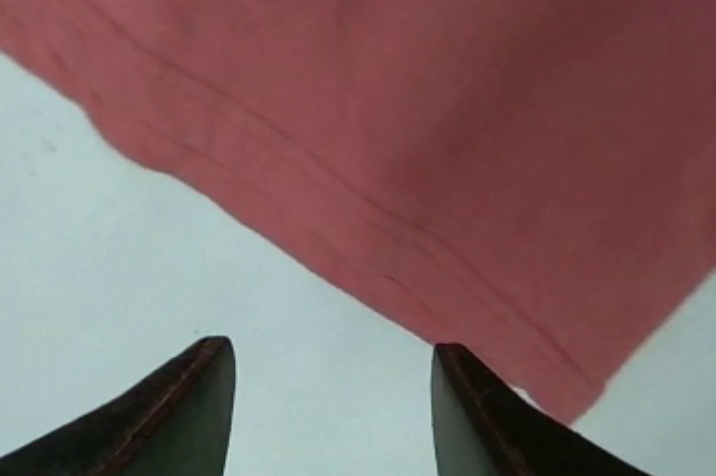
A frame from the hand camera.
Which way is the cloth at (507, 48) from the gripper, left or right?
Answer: Right
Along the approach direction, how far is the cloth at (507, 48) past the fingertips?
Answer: 0.098 m
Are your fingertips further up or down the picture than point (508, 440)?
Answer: Up
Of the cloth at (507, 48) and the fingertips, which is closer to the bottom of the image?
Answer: The fingertips
